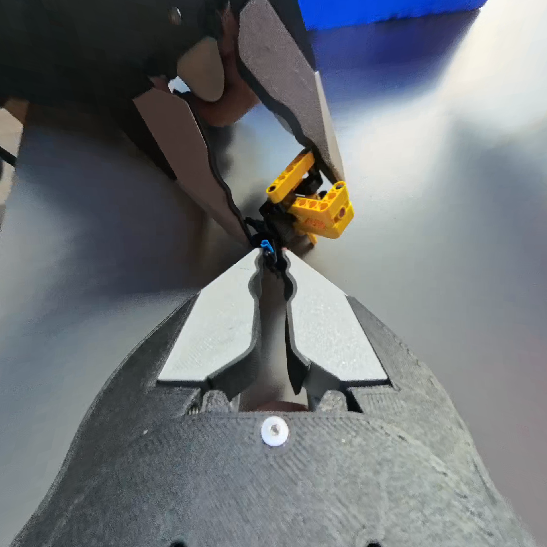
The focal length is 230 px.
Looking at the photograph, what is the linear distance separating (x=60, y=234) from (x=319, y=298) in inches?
8.52

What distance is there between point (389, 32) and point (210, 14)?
0.247m

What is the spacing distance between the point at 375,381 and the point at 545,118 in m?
0.294

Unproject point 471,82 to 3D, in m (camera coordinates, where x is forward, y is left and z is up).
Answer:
(0.216, -0.186, 0.179)

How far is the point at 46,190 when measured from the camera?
7.91 inches

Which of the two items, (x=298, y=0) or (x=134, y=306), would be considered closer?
(x=134, y=306)

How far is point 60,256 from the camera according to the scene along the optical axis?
179 millimetres

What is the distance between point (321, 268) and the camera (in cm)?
16.5

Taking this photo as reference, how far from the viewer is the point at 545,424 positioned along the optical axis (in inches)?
5.01

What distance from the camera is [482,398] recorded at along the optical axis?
13.3 centimetres

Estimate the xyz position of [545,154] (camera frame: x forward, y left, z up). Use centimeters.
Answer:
(18.5, -22.0, 9.6)

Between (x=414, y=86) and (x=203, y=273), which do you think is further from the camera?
(x=414, y=86)

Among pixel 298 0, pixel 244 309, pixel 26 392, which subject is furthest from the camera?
pixel 298 0

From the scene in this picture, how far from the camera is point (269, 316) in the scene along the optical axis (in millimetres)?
156

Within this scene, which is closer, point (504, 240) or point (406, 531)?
point (406, 531)

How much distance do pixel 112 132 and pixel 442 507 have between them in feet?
1.017

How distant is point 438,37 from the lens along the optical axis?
23.8 cm

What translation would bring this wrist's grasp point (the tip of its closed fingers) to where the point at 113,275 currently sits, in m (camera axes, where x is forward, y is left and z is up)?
(0.019, 0.120, -0.016)

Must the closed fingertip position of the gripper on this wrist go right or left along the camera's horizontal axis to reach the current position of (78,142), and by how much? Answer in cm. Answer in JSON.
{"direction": "left", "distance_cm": 18.4}

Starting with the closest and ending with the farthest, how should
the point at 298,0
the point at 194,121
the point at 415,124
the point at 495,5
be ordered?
the point at 194,121, the point at 415,124, the point at 298,0, the point at 495,5

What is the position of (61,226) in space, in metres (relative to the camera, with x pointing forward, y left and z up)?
(0.188, 0.174, 0.038)

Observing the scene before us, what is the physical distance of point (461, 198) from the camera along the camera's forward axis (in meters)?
0.177

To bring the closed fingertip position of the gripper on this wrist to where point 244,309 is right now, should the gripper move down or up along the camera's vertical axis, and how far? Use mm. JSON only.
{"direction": "down", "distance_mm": 28}

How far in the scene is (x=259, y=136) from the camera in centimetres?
20.9

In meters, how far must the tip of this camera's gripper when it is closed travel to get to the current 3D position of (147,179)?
0.137

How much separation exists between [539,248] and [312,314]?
19.0 centimetres

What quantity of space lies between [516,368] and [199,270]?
211mm
